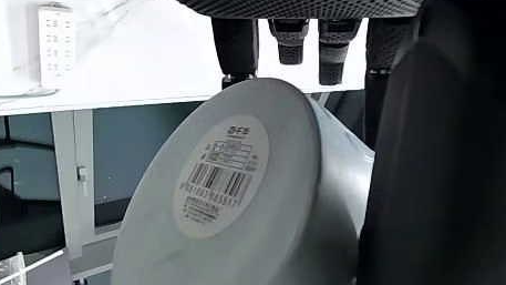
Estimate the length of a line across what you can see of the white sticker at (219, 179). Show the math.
Physical span ≈ 3.3 cm
Edge pixels: (189, 235), (254, 118)
Span in the image = √((254 − 189)² + (235 − 118)²) = 134 px
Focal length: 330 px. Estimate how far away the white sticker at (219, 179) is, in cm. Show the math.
Depth = focal length × physical span / span in the image = 330 × 3.3 / 134 = 8.1 cm
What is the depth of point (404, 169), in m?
0.057
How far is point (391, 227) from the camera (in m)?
0.060
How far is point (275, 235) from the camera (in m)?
0.066
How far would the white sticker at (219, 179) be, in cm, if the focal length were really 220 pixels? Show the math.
Depth = focal length × physical span / span in the image = 220 × 3.3 / 134 = 5.4 cm
